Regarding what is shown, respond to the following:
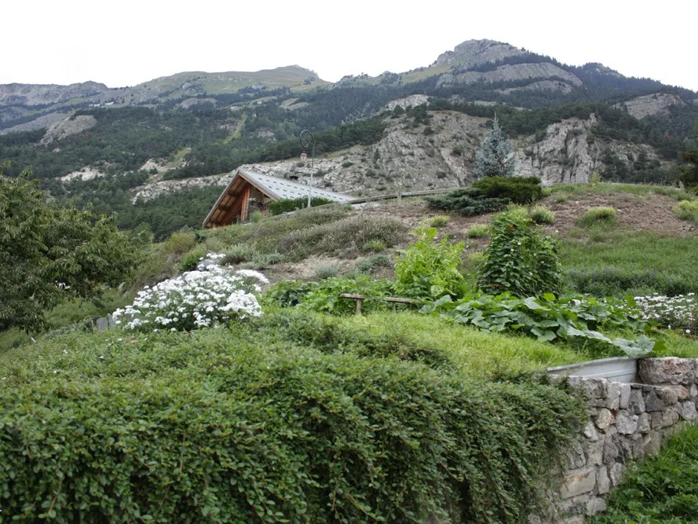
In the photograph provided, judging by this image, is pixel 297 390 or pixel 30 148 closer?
pixel 297 390

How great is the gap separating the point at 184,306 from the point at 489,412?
394 centimetres

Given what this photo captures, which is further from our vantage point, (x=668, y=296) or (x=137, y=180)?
(x=137, y=180)

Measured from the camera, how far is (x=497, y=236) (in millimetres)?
7995

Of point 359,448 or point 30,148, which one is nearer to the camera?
point 359,448

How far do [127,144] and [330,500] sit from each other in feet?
255

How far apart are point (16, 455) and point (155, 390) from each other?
0.82 meters

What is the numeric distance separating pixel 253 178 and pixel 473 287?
834 inches

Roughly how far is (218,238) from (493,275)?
13.2m

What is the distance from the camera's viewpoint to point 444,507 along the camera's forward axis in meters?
3.65

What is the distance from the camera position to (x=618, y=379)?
5.76 m

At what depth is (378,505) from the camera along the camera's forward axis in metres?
3.25

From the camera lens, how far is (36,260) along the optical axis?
13436mm

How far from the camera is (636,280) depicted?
11338 millimetres

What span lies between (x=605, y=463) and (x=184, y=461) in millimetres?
4025

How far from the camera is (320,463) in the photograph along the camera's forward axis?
3204 millimetres

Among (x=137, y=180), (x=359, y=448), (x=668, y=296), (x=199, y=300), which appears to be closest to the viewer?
(x=359, y=448)

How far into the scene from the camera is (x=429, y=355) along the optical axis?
488 cm

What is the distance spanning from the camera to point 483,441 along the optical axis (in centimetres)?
382

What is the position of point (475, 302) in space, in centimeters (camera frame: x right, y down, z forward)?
(154, 50, 675)

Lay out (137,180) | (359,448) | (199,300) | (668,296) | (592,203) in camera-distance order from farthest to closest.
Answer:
(137,180), (592,203), (668,296), (199,300), (359,448)

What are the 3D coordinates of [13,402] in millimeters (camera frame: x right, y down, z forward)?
(-1723, 722, 2778)

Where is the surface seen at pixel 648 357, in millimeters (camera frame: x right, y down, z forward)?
(3200, 1022, 5933)
